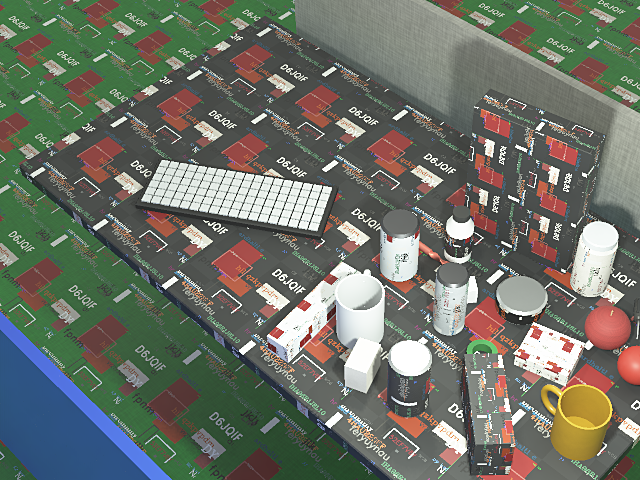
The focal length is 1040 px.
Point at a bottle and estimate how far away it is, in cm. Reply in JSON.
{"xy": [459, 235], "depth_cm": 177.9}
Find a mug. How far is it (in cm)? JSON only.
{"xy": [359, 299], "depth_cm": 173.6}
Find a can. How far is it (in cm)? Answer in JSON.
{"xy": [399, 245], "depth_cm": 173.3}
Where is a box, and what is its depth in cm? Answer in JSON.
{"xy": [487, 414], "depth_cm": 152.1}
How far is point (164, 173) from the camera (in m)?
1.99
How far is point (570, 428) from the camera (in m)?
1.51
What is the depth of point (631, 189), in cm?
195.0
